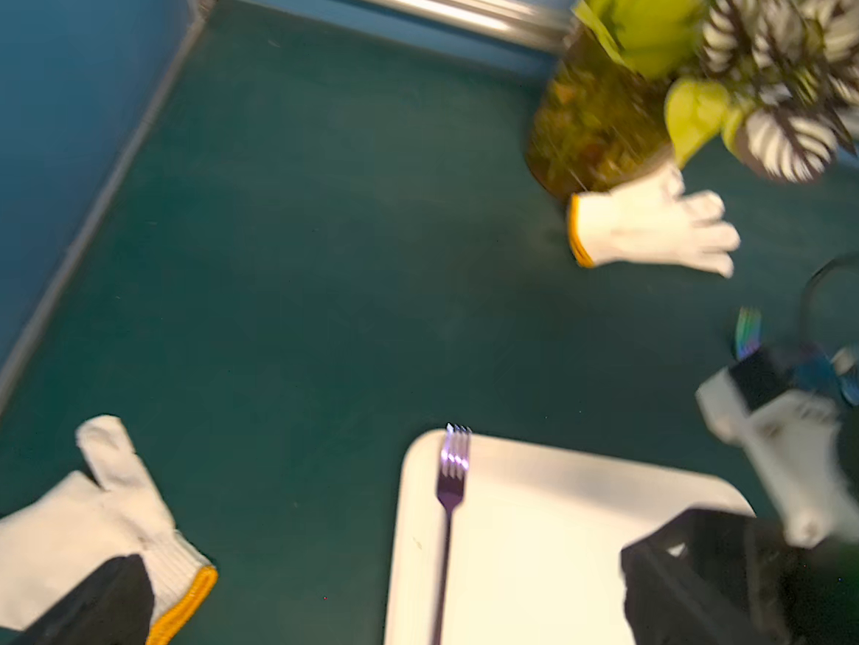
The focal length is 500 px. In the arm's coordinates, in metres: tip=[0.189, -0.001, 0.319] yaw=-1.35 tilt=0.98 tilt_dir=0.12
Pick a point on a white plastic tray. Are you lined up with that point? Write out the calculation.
White plastic tray: pixel (553, 509)
Spot straight below the gripper: (322, 562)
Gap right in the image ≈ 0.182 m
Gap up in the image ≈ 0.035 m
Image right, in the arm's axes = (cos(yaw), sin(yaw)) = (cos(-1.35), sin(-1.35)) = (0.219, -0.976)
Image up, in the arm's axes = (-sin(yaw), cos(yaw)) = (0.976, 0.219)
Move = gap right × image right + gap up × image up = 0.182 × (0.219, -0.976) + 0.035 × (0.976, 0.219) = (0.074, -0.170) m
Target = tip + move = (0.189, -0.001) + (0.074, -0.170) = (0.263, -0.171) m
Distance to move = √(0.074² + (-0.170)²) = 0.185 m
Lined up (within 0.02 m)? 0.185 ≥ 0.02, so no
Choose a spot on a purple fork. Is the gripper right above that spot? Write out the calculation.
Purple fork: pixel (454, 460)
Spot straight below the gripper: (322, 562)
Gap right in the image ≈ 0.101 m
Gap up in the image ≈ 0.067 m
Image right, in the arm's axes = (cos(yaw), sin(yaw)) = (cos(-1.35), sin(-1.35)) = (0.219, -0.976)
Image up, in the arm's axes = (-sin(yaw), cos(yaw)) = (0.976, 0.219)
Move = gap right × image right + gap up × image up = 0.101 × (0.219, -0.976) + 0.067 × (0.976, 0.219) = (0.088, -0.084) m
Target = tip + move = (0.189, -0.001) + (0.088, -0.084) = (0.277, -0.085) m
Distance to move = √(0.088² + (-0.084)²) = 0.122 m
Lined up (within 0.02 m)? 0.122 ≥ 0.02, so no
